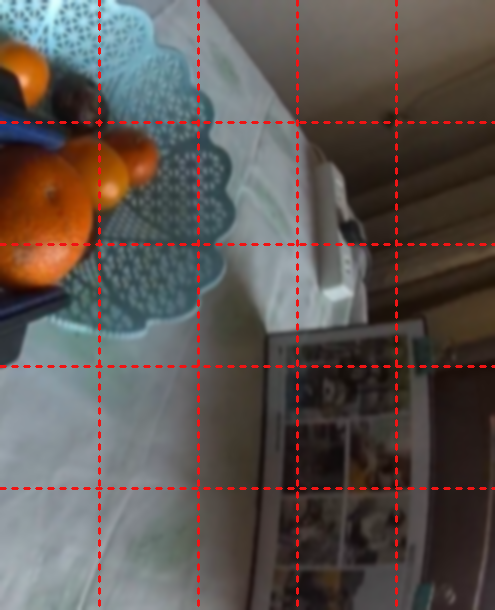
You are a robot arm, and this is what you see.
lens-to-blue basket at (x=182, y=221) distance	281 mm
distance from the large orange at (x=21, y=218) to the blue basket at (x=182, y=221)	194 mm
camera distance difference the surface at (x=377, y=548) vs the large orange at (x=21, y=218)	221 mm
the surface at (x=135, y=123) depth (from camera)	278 mm
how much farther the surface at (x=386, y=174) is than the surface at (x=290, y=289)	462 mm
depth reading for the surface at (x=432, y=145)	841 mm
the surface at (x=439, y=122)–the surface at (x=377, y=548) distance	799 mm
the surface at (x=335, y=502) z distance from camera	336 mm
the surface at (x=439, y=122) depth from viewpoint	799 mm
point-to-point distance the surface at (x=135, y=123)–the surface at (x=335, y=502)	335 mm
